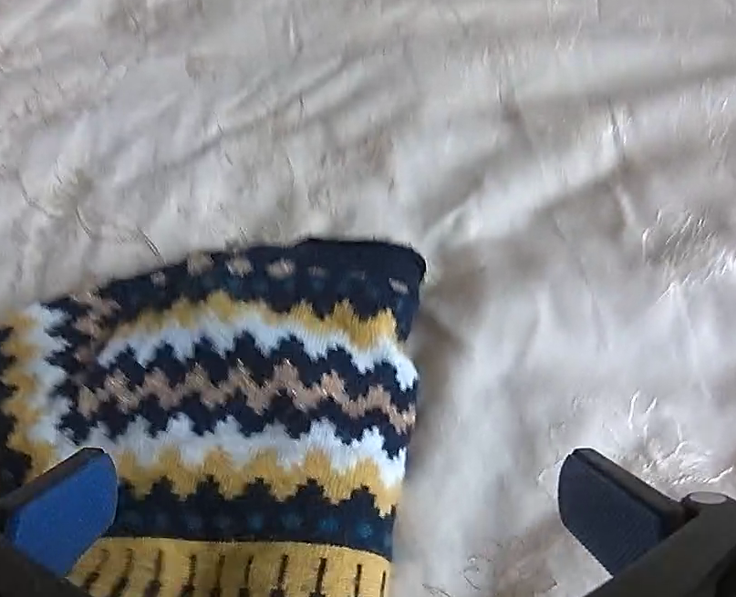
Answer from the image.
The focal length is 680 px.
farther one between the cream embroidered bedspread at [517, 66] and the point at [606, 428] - the cream embroidered bedspread at [517, 66]
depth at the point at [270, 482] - 22.8 centimetres
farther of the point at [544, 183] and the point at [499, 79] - the point at [499, 79]
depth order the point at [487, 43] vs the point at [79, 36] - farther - the point at [79, 36]
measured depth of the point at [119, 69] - 47.4 centimetres
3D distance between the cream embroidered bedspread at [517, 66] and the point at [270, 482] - 30.3 centimetres
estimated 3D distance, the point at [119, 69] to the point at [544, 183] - 33.1 centimetres
